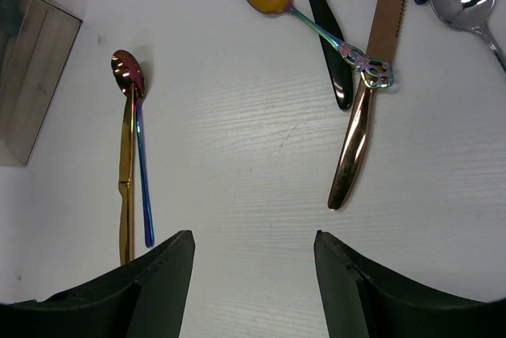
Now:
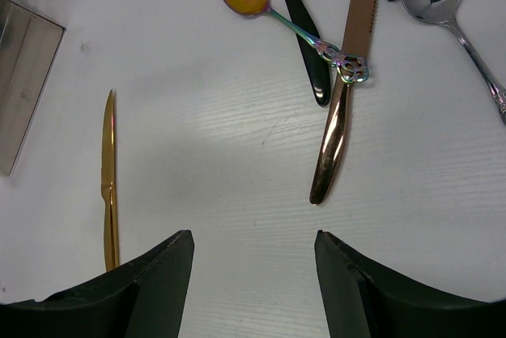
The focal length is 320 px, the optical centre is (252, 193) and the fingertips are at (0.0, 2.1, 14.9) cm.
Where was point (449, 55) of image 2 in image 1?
[478, 62]
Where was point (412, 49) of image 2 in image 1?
[440, 54]
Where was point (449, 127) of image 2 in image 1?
[474, 137]
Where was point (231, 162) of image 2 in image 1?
[249, 163]
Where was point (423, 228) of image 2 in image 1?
[443, 238]
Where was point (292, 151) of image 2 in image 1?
[311, 154]
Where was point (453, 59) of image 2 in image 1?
[482, 67]
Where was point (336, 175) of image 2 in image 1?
[356, 181]
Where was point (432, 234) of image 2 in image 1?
[452, 244]
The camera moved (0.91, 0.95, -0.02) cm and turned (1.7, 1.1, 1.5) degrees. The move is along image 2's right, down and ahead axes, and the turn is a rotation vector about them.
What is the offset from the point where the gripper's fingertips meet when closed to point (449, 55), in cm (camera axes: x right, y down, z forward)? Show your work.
Match in image 1: (478, 62)
Lens distortion: small
Without the rotation = (478, 62) rotated by (-1.7, -1.1, -1.5) degrees = (463, 69)
Shift in x = 463 - 449 = 14 px
Pixels from centre = 463 - 252 = 211 px
Depth = (focal length * move right - pixels from centre * move ahead) / shift = (320 * 0.91 - 211 * (-0.02)) / 14 = (291.2 - (-4.22)) / 14 = 295.42 / 14 = 21.1 cm
Right of the camera ~ 13.2 cm
Down from the camera ~ -9.2 cm
Offset = (right, down, depth) - fingertips = (13.2, -9.2, 21.1) - (0.0, 2.1, 14.9) = (13.2, -11.3, 6.2) cm
Would closing now pinch that exact spot? no
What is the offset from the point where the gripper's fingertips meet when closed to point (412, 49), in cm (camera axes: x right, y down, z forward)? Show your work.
Match in image 1: (440, 54)
Lens distortion: small
Without the rotation = (440, 54) rotated by (-1.7, -1.1, -1.5) degrees = (426, 62)
Shift in x = 426 - 412 = 14 px
Pixels from centre = 426 - 252 = 174 px
Depth = (focal length * move right - pixels from centre * move ahead) / shift = (320 * 0.91 - 174 * (-0.02)) / 14 = (291.2 - (-3.48)) / 14 = 294.68 / 14 = 21.0 cm
Right of the camera ~ 10.7 cm
Down from the camera ~ -9.6 cm
Offset = (right, down, depth) - fingertips = (10.7, -9.6, 21.0) - (0.0, 2.1, 14.9) = (10.7, -11.7, 6.1) cm
Would closing now pinch that exact spot? no
